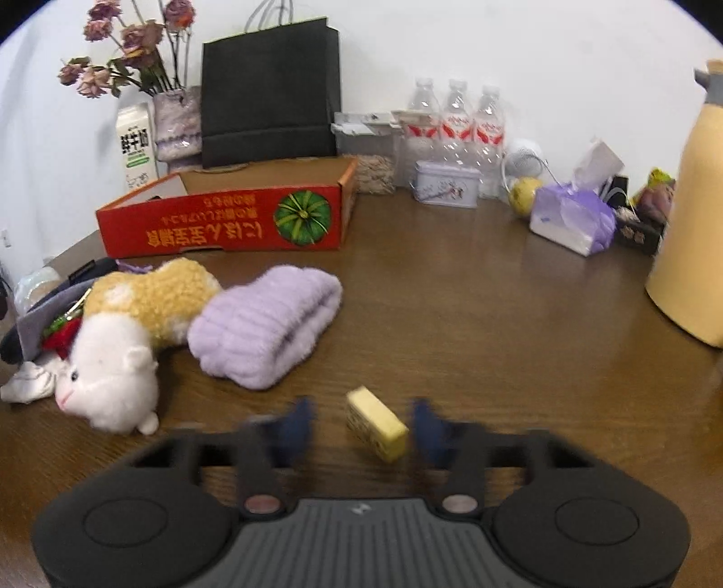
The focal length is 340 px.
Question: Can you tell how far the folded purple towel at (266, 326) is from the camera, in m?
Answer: 0.171 m

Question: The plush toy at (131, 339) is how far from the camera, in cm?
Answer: 15.3 cm

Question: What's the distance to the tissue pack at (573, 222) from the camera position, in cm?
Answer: 37.4 cm

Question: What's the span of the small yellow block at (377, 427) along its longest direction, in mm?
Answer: 40 mm

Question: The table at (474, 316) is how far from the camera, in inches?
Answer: 9.9 in

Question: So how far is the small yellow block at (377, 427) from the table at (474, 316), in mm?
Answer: 146 mm

